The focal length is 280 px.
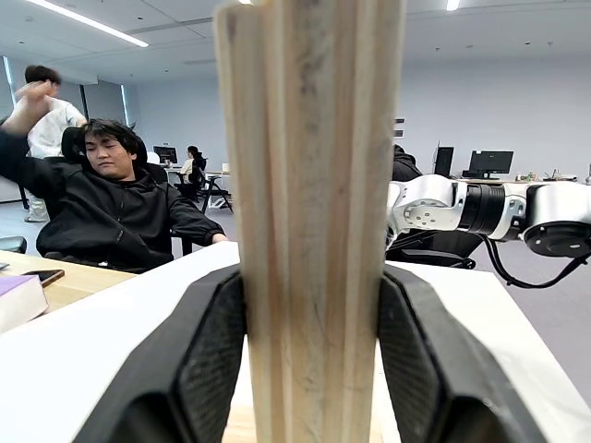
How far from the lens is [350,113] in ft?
0.22

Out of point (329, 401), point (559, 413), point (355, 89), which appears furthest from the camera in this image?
point (559, 413)

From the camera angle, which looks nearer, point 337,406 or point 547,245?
point 337,406

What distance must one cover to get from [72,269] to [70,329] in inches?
12.48

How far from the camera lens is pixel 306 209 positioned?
0.243 ft

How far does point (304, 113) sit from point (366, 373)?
0.08 metres

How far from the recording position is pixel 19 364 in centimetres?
31.8

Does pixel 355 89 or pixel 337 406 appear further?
pixel 337 406

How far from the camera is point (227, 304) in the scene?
0.08 metres

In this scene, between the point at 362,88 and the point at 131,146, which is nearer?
the point at 362,88

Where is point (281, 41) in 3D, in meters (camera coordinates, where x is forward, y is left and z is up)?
(0.064, 0.005, 0.046)

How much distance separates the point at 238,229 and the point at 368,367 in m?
0.06

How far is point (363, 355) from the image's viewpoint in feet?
0.28

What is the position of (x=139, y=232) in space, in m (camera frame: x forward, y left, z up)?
(1.106, 0.652, 0.044)

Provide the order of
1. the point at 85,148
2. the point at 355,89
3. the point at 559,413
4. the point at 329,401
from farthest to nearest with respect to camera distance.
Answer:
the point at 85,148
the point at 559,413
the point at 329,401
the point at 355,89

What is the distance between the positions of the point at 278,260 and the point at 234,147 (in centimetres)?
3.3

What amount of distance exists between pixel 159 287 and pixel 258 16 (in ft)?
1.75

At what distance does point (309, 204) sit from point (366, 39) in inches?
1.55

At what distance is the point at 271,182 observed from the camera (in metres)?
0.07

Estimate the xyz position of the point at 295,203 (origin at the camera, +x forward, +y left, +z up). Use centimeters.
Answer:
(7.4, 0.3, 1.1)

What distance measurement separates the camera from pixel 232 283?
0.08m

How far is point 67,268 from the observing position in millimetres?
632

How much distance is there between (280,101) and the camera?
6.8 cm
